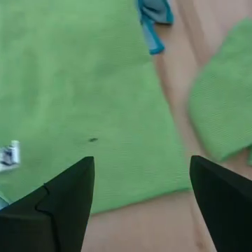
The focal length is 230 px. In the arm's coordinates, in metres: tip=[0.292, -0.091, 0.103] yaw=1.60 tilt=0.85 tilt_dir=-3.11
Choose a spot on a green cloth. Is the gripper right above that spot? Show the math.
Green cloth: pixel (73, 92)
Going straight down, the gripper lands at: (135, 207)
Gap right in the image ≈ -0.067 m
Gap up in the image ≈ 0.124 m
Image right, in the arm's axes = (cos(yaw), sin(yaw)) = (cos(1.60), sin(1.60)) = (-0.029, 1.000)
Image up, in the arm's axes = (-sin(yaw), cos(yaw)) = (-1.000, -0.029)
Move = gap right × image right + gap up × image up = -0.067 × (-0.029, 1.000) + 0.124 × (-1.000, -0.029) = (-0.122, -0.071) m
New position = tip + move = (0.292, -0.091) + (-0.122, -0.071) = (0.170, -0.162) m
Length of the move = √((-0.122)² + (-0.071)²) = 0.141 m
Lined up (within 0.02 m)? 0.141 ≥ 0.02, so no
